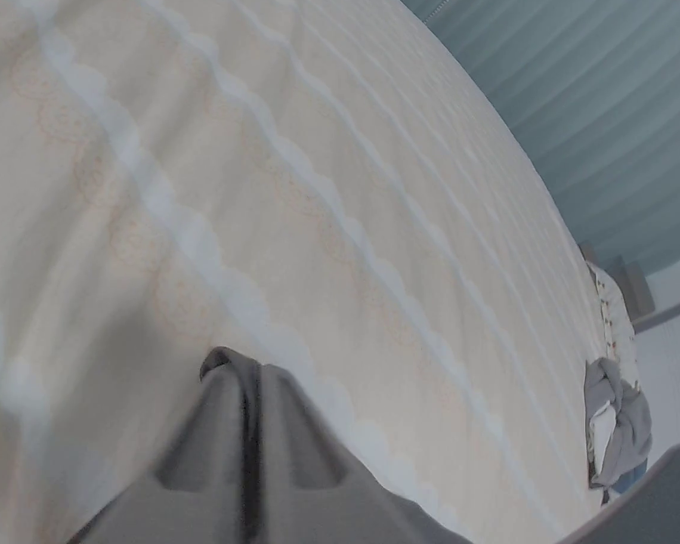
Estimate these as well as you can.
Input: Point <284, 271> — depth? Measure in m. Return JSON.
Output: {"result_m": 0.129}
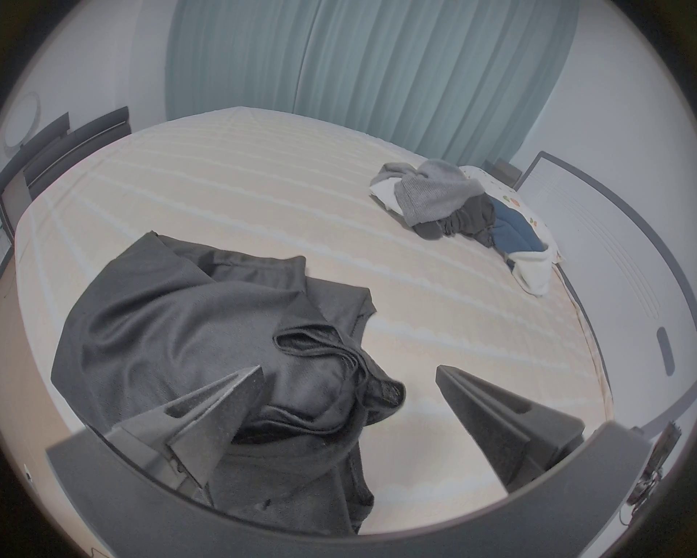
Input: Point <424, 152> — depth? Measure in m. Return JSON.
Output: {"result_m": 1.199}
